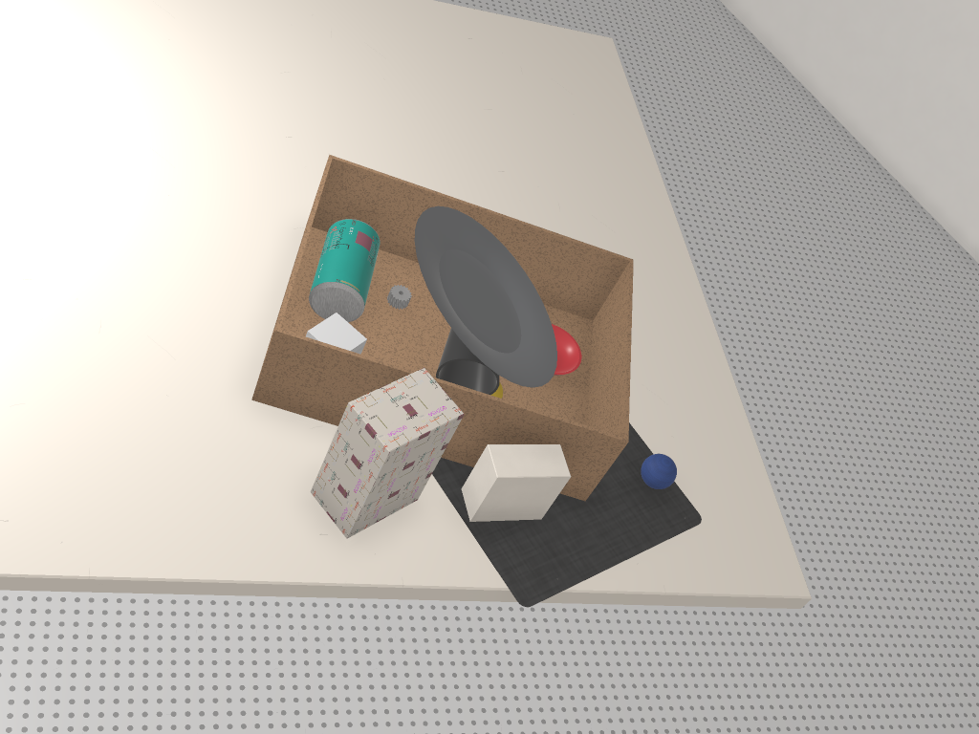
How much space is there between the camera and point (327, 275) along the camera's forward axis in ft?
4.632

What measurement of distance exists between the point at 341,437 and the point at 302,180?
20.06 inches

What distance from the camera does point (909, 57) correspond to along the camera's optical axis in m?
3.410

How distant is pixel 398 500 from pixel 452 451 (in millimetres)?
111

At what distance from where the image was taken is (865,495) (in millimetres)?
2647

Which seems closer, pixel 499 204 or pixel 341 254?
pixel 341 254

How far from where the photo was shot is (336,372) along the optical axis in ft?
4.240

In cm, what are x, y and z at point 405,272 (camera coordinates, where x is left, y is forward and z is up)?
(10.7, 154.6, 12.0)

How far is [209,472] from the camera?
1.264 metres

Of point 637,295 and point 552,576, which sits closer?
point 552,576

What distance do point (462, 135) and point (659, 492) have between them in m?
0.631

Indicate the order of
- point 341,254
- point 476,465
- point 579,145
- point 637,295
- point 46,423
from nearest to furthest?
point 46,423 → point 476,465 → point 341,254 → point 637,295 → point 579,145

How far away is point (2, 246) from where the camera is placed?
1357 millimetres

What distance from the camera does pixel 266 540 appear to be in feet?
4.054

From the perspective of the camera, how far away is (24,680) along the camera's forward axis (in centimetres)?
177.9

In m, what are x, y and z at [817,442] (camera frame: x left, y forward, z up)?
(-0.732, 2.704, -0.167)

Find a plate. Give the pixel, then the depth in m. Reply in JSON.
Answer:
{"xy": [486, 296], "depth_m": 1.420}

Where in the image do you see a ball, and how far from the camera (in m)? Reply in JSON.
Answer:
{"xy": [659, 471], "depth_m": 1.432}

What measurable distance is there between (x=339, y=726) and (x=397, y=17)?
3.663ft
